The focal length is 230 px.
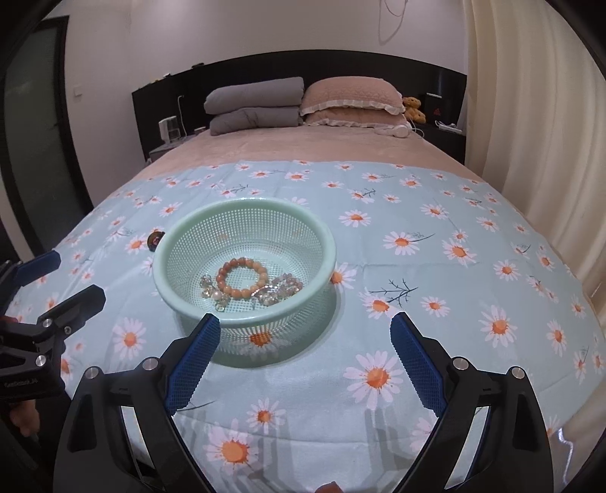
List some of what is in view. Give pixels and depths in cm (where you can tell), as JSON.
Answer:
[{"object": "pale green perforated plastic basket", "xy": [242, 235], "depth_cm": 35.1}, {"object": "daisy-print blue cloth", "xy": [435, 273], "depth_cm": 30.1}, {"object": "orange beaded bracelet", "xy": [242, 277]}]

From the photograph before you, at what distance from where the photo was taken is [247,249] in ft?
1.170

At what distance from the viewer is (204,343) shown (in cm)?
9.3

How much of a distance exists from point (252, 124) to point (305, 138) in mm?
533

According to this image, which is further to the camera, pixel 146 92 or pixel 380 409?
pixel 146 92

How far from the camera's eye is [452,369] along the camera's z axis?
0.203ft

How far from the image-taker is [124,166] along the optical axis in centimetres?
160.6

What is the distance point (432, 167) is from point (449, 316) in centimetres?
64.2

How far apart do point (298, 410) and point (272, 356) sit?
0.064m

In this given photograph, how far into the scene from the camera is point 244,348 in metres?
0.234

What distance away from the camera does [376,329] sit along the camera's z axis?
24.6cm

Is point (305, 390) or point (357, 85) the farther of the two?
point (357, 85)

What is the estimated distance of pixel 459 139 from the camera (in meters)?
1.279

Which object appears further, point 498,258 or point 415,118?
point 415,118

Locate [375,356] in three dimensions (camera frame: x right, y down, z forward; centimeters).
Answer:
(7.6, 10.9, 21.8)

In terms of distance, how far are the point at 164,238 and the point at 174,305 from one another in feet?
0.352

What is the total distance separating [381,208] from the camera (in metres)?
0.447

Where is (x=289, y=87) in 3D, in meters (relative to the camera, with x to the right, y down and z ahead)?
(-0.078, -1.014, 1.172)
